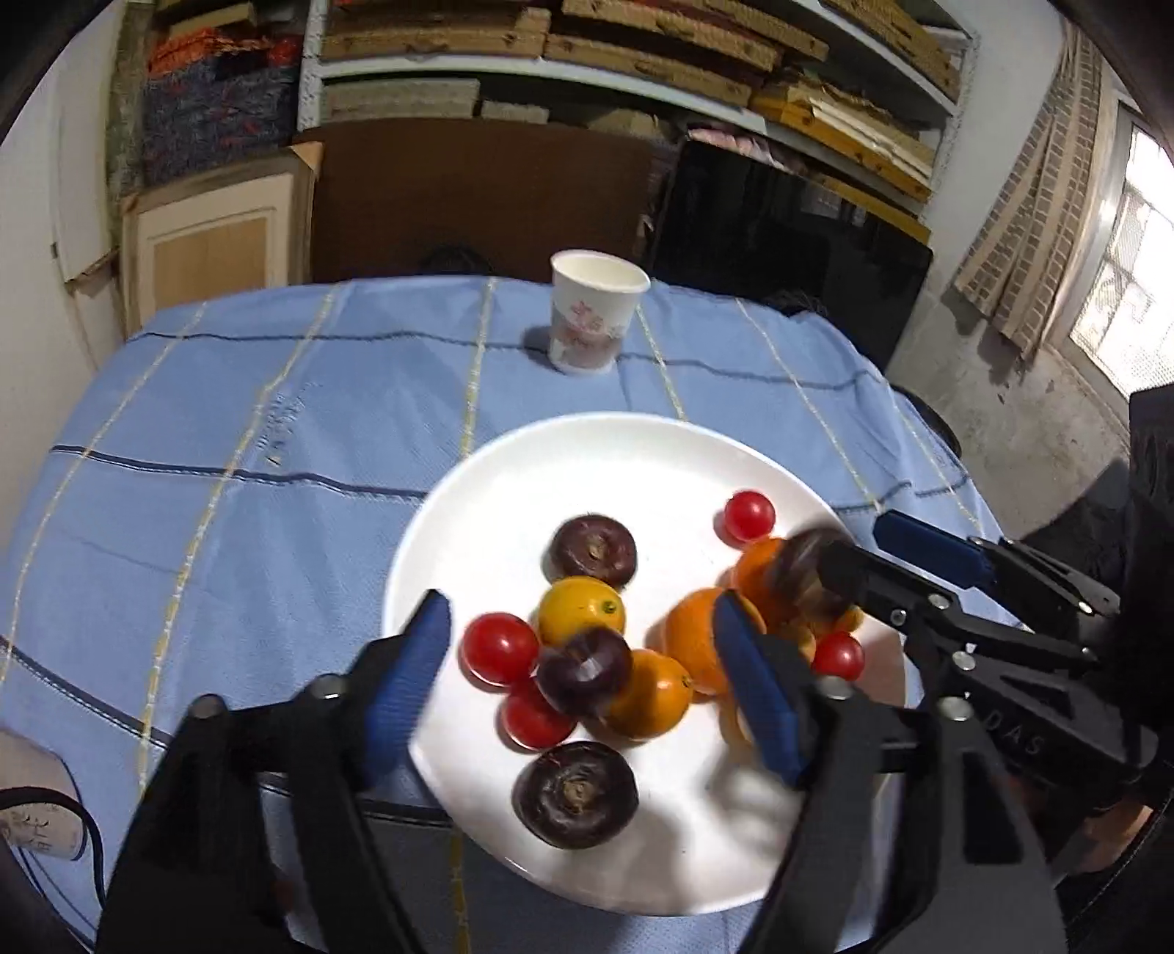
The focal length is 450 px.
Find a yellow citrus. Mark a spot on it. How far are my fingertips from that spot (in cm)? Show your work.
Where the fingertips would meet: pixel (579, 601), depth ≈ 13.1 cm
Yellow citrus: pixel (582, 611), depth ≈ 16.6 cm
Ahead = object depth - fingertip depth = 16.6 - 13.1 = 3.5 cm
Right of the fingertips ≈ 0.1 cm
Down from the fingertips ≈ 1.3 cm
Straight-line distance = sqrt(ahead^2 + right^2 + down^2) = sqrt(3.5^2 + 0.1^2 + 1.3^2) = 3.7 cm
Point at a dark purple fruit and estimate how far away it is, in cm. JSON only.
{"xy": [585, 671], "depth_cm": 13.1}
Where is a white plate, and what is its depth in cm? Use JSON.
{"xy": [469, 506], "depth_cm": 20.5}
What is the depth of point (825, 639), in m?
0.191
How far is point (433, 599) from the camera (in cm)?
10.8
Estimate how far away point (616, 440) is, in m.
0.258
